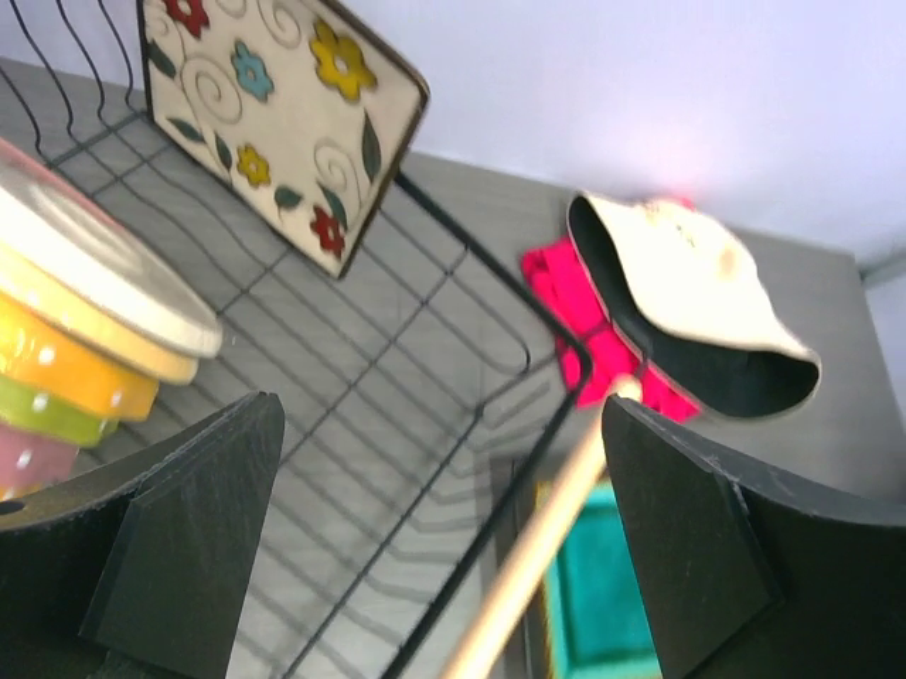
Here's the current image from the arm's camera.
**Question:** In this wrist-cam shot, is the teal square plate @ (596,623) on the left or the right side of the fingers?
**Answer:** Right

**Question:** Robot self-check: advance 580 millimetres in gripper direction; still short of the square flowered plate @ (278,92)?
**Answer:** No

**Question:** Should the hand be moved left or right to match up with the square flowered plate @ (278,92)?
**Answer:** Left

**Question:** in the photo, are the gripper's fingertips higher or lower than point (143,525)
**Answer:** Higher

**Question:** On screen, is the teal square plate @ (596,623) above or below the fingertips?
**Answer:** Below

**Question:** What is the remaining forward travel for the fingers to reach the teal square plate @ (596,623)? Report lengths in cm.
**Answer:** 3 centimetres

